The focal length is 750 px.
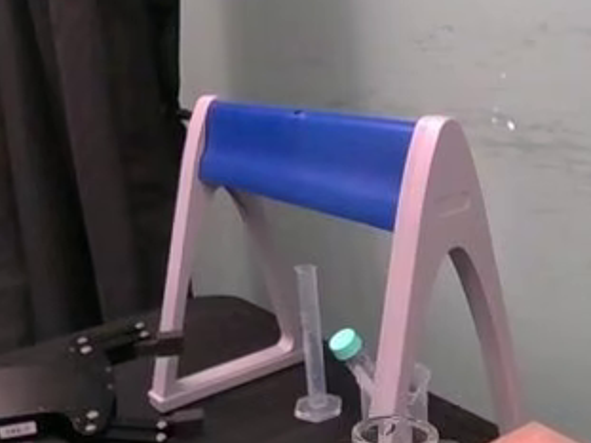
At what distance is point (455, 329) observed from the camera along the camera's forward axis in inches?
39.77

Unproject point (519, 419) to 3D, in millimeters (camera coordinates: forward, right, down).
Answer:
(524, 159, 140)

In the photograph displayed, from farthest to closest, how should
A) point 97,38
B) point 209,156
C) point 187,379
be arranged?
point 97,38, point 187,379, point 209,156

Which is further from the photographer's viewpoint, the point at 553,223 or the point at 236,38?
the point at 236,38

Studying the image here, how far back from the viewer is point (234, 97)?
1.407m

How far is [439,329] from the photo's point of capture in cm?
103.6

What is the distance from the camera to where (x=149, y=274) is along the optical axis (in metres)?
1.051

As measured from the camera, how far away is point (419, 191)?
1.427 ft

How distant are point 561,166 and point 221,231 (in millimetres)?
850

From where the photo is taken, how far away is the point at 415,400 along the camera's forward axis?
551mm

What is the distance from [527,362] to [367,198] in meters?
0.537

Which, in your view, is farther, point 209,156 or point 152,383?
point 152,383

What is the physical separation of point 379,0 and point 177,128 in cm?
42.5

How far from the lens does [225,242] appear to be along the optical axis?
5.049ft

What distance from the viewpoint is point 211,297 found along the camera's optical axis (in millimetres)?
953

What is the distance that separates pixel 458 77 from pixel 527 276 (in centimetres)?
26.0

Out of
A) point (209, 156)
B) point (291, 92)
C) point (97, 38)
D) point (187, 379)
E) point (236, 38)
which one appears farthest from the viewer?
point (236, 38)

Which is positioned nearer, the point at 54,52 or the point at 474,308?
the point at 474,308

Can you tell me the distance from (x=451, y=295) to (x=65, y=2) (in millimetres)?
630

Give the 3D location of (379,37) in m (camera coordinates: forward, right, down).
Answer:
(1.024, 0.116, -0.255)

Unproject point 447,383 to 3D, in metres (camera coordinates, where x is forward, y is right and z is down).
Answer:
(1.049, 0.215, 0.228)

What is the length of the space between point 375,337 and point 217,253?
18.18 inches

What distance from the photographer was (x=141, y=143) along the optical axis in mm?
1029
